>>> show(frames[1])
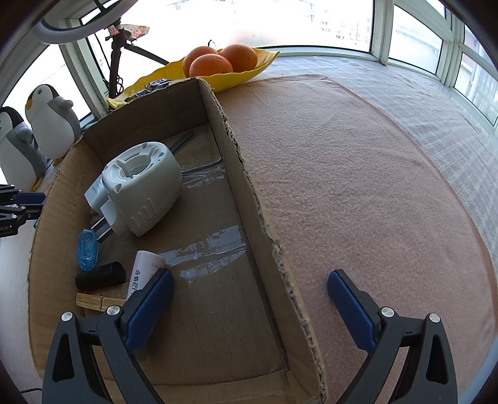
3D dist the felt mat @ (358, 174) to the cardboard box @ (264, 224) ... 130 mm
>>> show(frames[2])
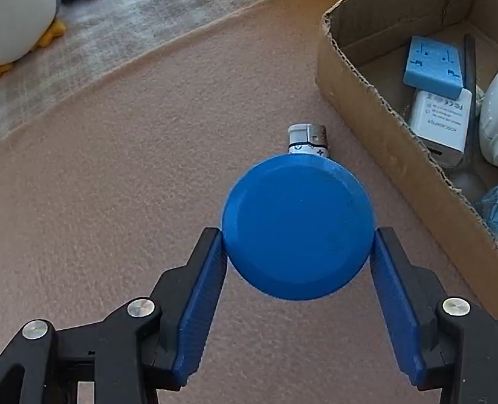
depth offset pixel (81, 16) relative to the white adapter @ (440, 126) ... 118 mm
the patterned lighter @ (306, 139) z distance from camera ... 213 mm
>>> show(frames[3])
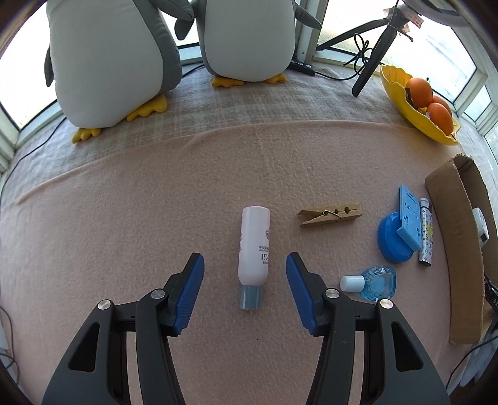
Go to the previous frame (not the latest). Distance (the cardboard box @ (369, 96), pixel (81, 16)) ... 290 mm
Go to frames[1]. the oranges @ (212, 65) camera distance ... 210 mm
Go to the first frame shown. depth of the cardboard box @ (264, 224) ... 64 mm
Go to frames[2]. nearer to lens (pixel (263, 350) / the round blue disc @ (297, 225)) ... the round blue disc @ (297, 225)
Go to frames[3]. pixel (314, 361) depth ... 107 mm
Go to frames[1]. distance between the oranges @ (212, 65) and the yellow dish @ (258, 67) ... 85 mm
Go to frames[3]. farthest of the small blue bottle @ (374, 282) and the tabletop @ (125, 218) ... the tabletop
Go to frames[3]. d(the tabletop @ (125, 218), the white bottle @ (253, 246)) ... 114 mm
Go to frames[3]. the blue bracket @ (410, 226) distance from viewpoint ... 130 mm
